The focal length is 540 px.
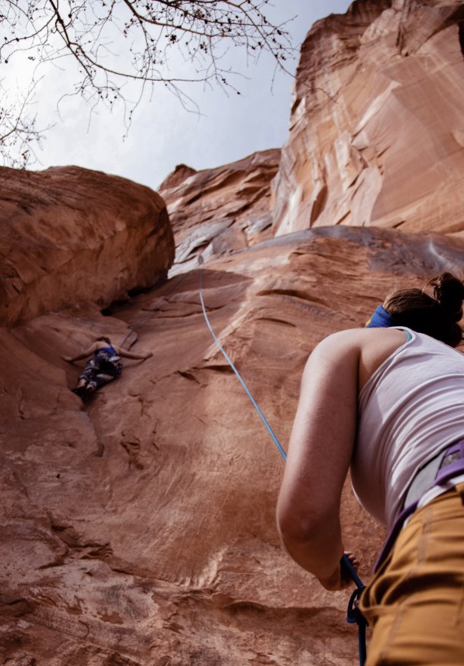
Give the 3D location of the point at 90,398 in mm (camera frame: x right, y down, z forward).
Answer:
(-1531, 704, 5784)

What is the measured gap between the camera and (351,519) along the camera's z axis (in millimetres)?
3722

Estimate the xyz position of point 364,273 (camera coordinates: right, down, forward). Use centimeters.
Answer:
(189, -85, 772)

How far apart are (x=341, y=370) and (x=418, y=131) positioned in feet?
41.0

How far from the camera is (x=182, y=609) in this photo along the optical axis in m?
2.83

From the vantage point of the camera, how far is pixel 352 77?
1585 cm

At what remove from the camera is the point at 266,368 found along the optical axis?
530 cm

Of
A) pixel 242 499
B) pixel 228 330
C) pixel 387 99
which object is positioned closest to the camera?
pixel 242 499

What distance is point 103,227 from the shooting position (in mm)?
9121

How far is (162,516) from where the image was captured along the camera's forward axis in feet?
11.9

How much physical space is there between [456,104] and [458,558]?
44.1 ft

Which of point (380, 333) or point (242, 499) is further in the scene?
point (242, 499)

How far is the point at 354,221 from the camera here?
1277cm

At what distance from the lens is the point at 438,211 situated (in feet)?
34.9

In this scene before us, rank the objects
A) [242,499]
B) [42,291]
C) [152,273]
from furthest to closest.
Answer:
[152,273]
[42,291]
[242,499]

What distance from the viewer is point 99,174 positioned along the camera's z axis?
10247 millimetres

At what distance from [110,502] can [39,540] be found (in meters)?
0.65

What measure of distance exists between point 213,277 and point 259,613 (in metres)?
6.86

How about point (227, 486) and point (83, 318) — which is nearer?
point (227, 486)

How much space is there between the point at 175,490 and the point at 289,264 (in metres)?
4.72

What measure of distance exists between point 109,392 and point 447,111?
1047 cm

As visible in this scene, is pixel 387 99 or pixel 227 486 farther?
pixel 387 99

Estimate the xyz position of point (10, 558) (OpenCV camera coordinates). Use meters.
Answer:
(-1.22, 1.24, 2.92)
